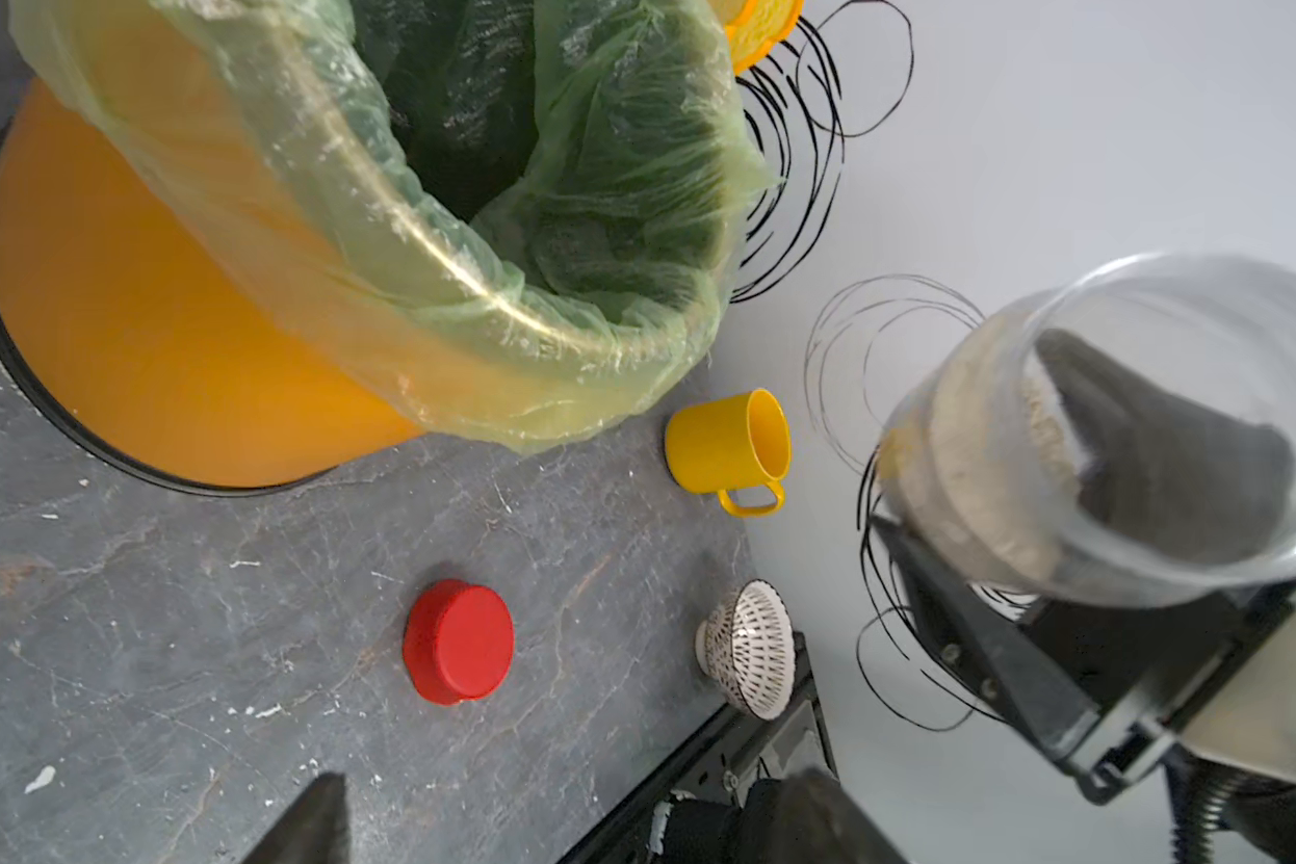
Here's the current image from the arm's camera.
(1) Imagine a barrier running down the left edge of the frame. Which would be nearer to it sideways, the yellow cup or the red cap at pixel (459, 627)?
Solution: The red cap.
(2) If the yellow cup and the red cap at pixel (459, 627) exchange spots in this image, where does the yellow cup sit relative to the red cap at pixel (459, 627), left or right?
Solution: Left.
(3) To make the white strainer as far from the camera as the red cap at pixel (459, 627), which way would the white strainer need to move, away from the camera or toward the camera?
Solution: Toward the camera.
(4) Suppose the red cap at pixel (459, 627) and the white strainer were shifted, keeping their distances from the camera, so it looked straight through both. Which would be at the back, the red cap at pixel (459, 627) or the white strainer?
Solution: The white strainer.
